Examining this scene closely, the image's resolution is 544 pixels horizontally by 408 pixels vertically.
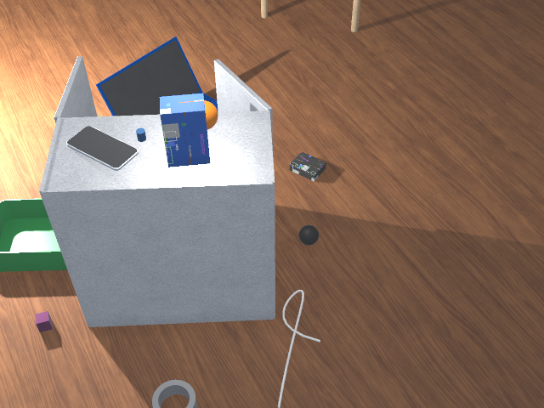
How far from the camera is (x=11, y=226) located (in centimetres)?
214.3

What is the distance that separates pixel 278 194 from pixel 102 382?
799 millimetres

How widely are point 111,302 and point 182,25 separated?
145.6 centimetres

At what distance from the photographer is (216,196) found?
154.8 centimetres

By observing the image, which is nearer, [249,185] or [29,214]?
[249,185]

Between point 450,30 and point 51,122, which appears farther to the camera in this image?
point 450,30

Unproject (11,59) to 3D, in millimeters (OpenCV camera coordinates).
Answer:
(-1012, -559, 2731)

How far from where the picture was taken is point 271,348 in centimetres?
185.0

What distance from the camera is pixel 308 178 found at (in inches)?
89.44

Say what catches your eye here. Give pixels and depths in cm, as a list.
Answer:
- ball [308, 235]: 204.7 cm
- phone [102, 148]: 159.5 cm

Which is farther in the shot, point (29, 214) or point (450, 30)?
point (450, 30)

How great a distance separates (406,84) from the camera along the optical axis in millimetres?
2610

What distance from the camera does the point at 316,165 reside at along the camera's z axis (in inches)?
89.77

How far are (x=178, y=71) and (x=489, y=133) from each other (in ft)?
3.629

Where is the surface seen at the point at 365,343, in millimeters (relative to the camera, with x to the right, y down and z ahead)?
(248, 370, 1859)

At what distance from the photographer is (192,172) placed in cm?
155.2

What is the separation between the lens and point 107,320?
74.05 inches

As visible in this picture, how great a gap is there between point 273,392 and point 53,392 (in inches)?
21.72
